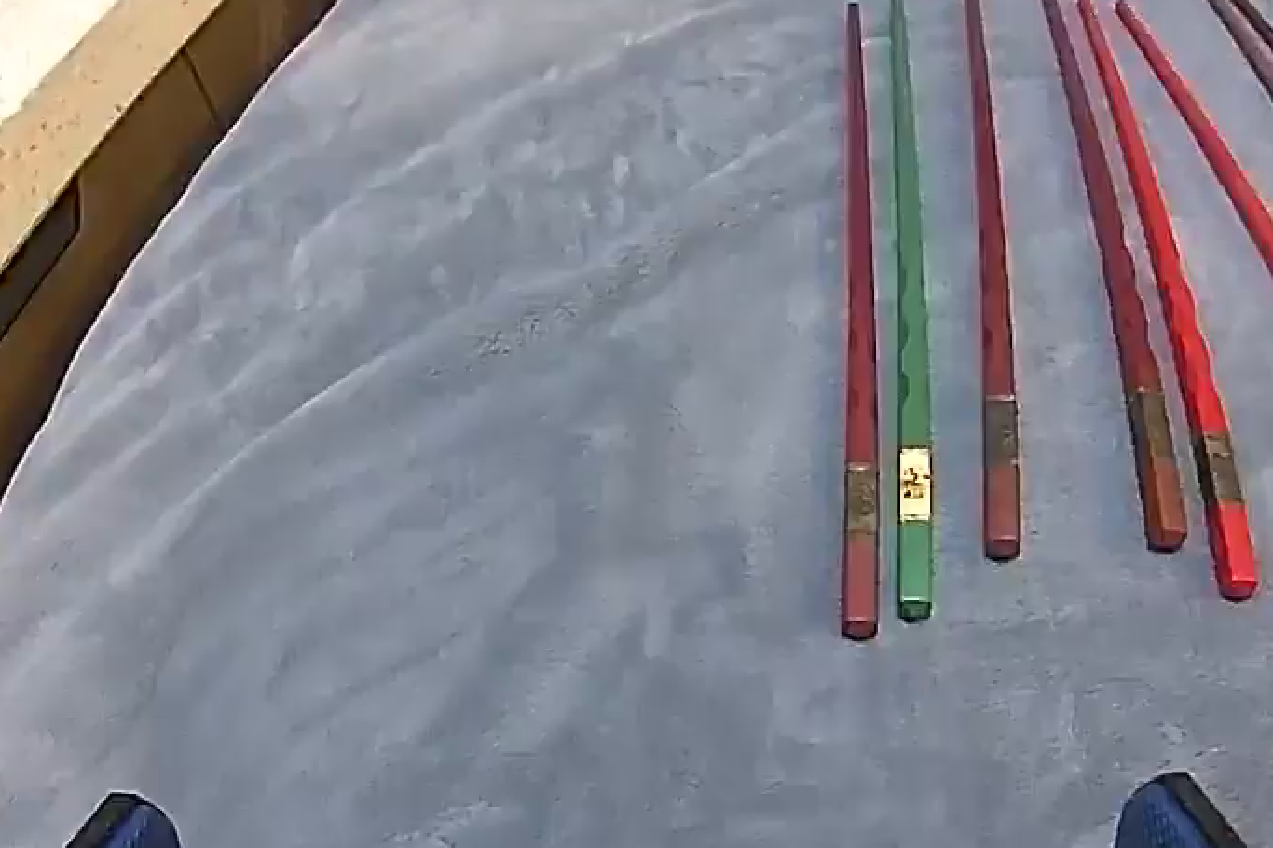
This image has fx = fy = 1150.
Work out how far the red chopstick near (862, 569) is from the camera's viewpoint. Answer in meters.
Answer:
0.233 meters.
